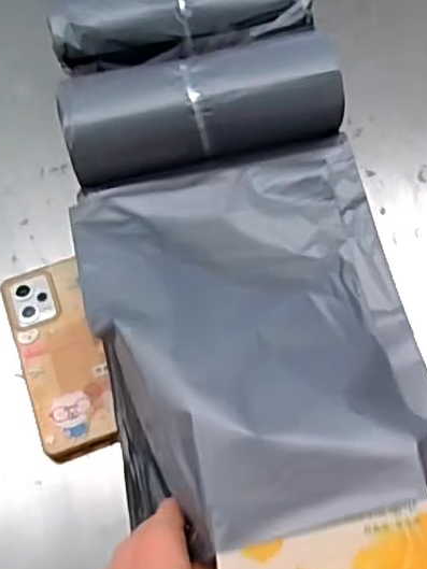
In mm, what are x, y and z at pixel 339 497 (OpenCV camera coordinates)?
(72, 122, 381)

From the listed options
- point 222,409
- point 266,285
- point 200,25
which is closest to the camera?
point 222,409

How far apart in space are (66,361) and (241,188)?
20.8cm

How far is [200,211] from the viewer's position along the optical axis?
584 mm

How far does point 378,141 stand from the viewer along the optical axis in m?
0.638

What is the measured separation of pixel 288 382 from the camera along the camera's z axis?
43.0 cm

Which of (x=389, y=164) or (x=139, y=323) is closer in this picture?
(x=139, y=323)

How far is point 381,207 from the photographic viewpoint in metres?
0.602

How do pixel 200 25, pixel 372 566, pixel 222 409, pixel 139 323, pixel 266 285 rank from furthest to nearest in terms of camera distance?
pixel 200 25
pixel 266 285
pixel 139 323
pixel 222 409
pixel 372 566

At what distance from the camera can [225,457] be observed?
0.394m

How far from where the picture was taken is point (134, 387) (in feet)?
1.500

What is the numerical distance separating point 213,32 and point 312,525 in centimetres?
45.4

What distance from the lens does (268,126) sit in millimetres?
608

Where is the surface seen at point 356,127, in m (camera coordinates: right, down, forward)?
(0.133, -0.144, 0.651)

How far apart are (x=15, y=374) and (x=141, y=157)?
0.689ft

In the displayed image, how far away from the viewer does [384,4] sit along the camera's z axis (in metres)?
0.730

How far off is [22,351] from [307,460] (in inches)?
10.55

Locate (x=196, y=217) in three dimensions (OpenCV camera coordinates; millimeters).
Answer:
(-14, -54, 578)

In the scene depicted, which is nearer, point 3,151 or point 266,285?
point 266,285

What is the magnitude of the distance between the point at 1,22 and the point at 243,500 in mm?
598

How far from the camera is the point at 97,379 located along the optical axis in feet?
1.754

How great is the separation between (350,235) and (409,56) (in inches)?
8.98

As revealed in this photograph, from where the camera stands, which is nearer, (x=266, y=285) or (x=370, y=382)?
(x=370, y=382)
